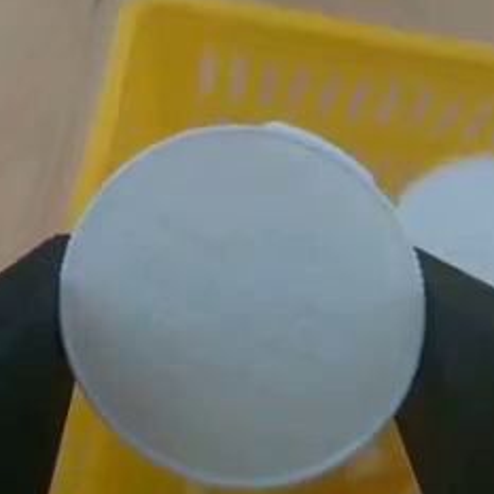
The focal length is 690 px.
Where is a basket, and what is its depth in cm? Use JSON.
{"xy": [418, 98], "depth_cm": 15.4}
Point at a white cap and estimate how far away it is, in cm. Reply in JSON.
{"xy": [244, 300], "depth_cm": 8.4}
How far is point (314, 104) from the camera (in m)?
0.158
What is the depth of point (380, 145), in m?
0.166
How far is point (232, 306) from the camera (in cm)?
8.4
